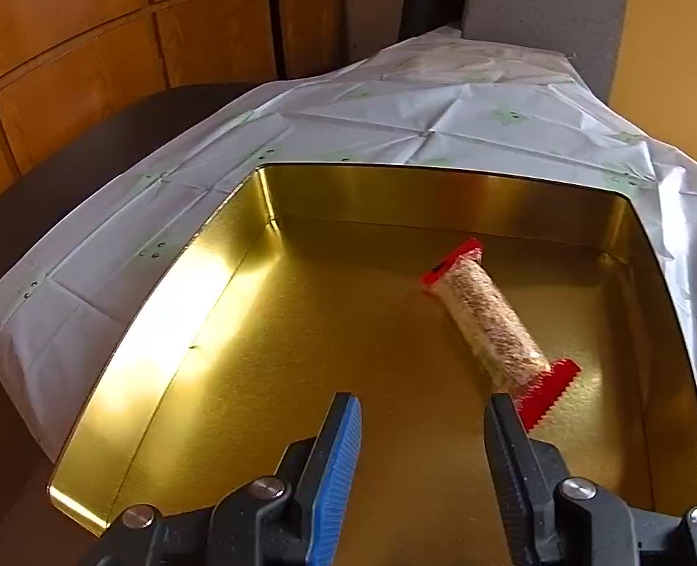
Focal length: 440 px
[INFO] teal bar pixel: No teal bar visible.
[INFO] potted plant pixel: No potted plant in view.
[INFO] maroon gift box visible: No.
